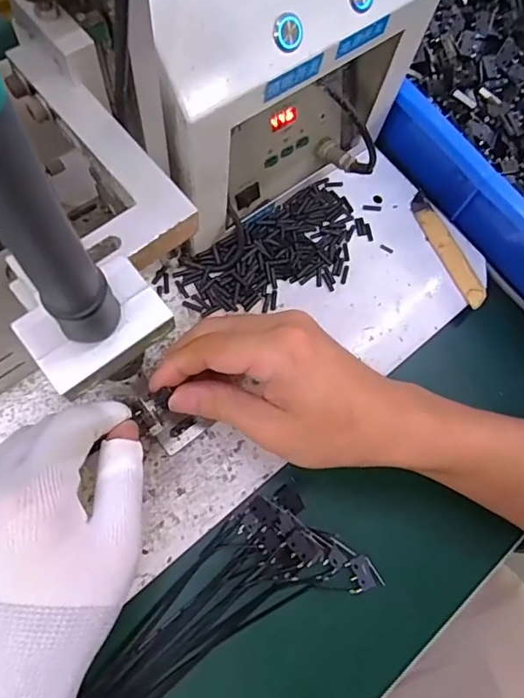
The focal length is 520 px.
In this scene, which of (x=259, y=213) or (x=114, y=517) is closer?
(x=114, y=517)

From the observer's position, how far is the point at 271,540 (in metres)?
0.335

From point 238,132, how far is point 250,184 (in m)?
0.048

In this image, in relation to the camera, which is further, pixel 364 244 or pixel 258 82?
pixel 364 244

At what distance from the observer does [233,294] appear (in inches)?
14.59

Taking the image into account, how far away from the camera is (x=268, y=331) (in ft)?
0.897

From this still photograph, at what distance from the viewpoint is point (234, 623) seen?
12.88 inches

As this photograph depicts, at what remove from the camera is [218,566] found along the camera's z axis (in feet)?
1.110

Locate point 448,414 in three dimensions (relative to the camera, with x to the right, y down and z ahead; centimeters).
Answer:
(10.9, 3.8, 30.3)

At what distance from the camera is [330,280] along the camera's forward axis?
38.4 cm

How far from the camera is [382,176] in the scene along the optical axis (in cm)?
41.8

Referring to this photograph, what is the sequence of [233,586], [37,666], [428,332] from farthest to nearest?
[428,332], [233,586], [37,666]

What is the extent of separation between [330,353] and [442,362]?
0.178 meters

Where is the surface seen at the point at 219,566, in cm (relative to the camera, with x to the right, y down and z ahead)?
(-2.6, 13.5, 33.8)

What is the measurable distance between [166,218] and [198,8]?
11.3 centimetres

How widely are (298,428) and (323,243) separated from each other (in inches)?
6.52

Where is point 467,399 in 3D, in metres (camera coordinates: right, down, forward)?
(0.167, 0.040, 0.420)

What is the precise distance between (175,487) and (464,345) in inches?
9.86

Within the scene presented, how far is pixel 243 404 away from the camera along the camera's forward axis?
0.978ft

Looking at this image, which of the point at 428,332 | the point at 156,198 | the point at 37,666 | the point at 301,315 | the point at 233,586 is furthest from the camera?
the point at 428,332

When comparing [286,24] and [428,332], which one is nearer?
[286,24]

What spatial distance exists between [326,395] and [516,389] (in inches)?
8.43

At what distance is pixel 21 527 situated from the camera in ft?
0.765
